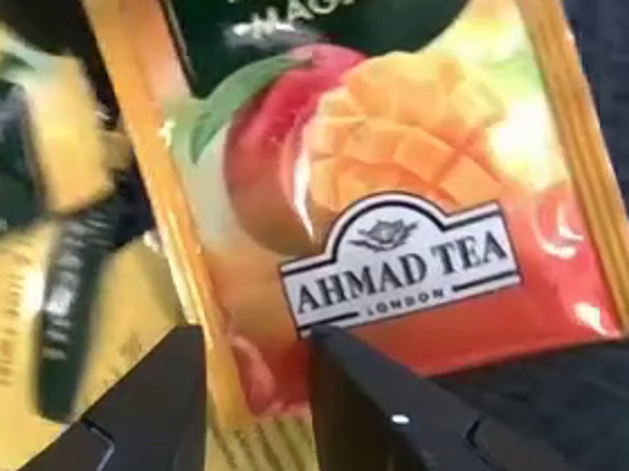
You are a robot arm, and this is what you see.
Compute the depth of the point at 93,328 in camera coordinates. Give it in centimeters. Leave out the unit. 11.4
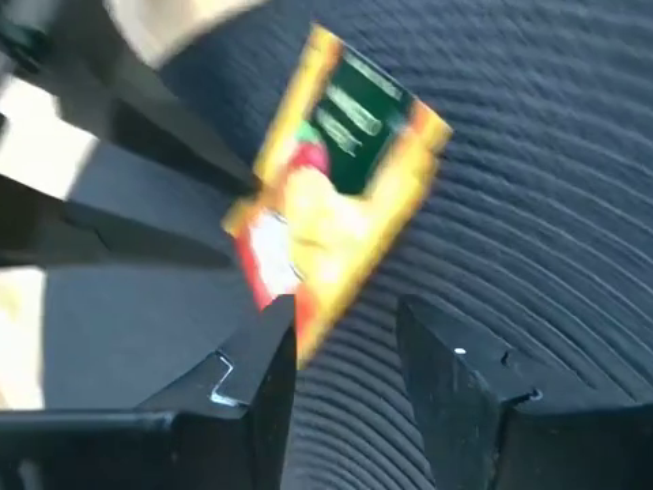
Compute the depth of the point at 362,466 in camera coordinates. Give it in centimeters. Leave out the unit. 14.4
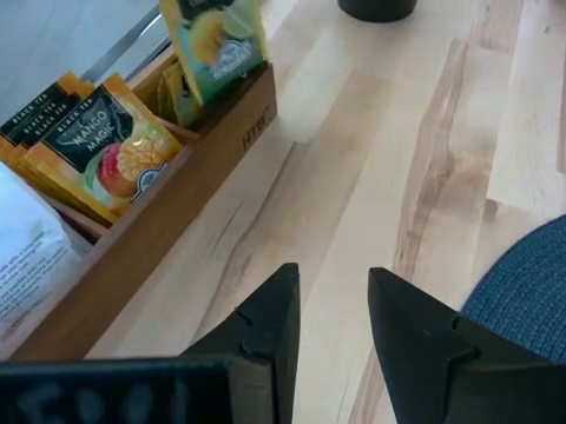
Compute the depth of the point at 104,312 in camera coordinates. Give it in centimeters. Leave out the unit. 21.8
